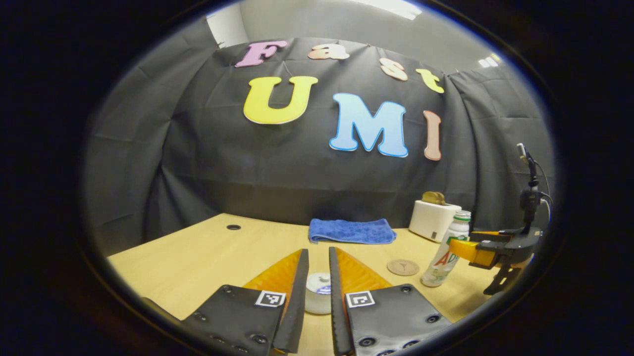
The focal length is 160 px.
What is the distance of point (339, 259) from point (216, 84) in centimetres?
104.0

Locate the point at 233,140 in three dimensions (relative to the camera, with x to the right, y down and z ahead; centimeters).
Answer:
(-38.1, -20.3, 61.5)

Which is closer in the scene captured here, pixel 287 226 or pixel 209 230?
pixel 209 230

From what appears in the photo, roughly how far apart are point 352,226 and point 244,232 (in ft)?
1.404

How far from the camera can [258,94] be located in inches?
24.79

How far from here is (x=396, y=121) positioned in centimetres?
62.9

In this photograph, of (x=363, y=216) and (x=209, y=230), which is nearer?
(x=209, y=230)

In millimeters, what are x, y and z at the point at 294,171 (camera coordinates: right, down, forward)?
(-94, -40, 646)

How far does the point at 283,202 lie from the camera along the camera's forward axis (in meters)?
0.658

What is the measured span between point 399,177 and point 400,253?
388 millimetres

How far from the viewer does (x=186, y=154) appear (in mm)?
579

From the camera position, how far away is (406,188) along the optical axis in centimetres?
65.3

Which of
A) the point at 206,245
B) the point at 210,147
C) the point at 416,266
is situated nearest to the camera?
the point at 416,266

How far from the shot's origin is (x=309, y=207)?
26.17 inches

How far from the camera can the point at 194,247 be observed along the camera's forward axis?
29.7 cm

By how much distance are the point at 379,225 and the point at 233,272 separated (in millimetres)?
570

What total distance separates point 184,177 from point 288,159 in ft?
1.844

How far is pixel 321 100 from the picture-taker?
65.1 cm

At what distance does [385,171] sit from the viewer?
64.7 cm

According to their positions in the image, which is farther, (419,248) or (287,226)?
(287,226)

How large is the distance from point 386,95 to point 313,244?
2.781 ft

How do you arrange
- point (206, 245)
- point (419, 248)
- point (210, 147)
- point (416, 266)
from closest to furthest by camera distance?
1. point (416, 266)
2. point (206, 245)
3. point (419, 248)
4. point (210, 147)

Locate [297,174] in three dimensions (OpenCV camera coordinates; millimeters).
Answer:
(-84, -26, 647)
